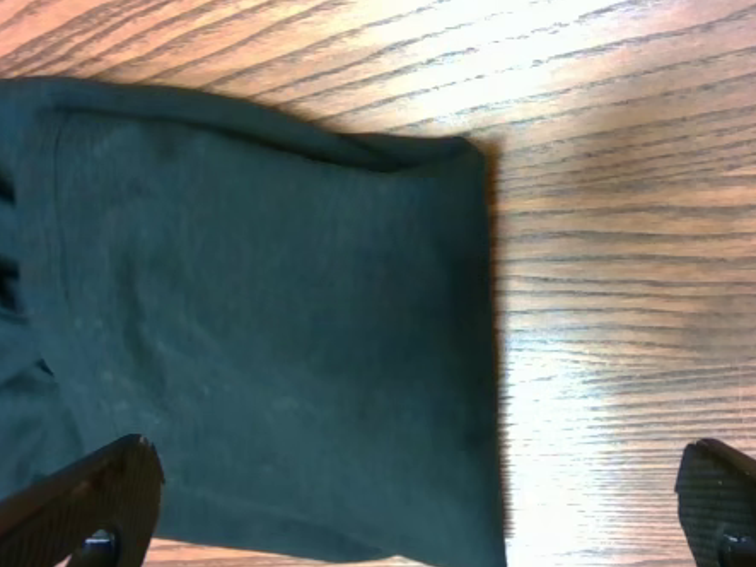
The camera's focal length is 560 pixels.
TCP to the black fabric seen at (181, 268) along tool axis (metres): 0.127
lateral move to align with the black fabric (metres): left: 0.095
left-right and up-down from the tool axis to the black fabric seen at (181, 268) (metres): left: 0.095, down: 0.022
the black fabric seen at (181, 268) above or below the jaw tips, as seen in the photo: above
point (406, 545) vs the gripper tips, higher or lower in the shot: lower
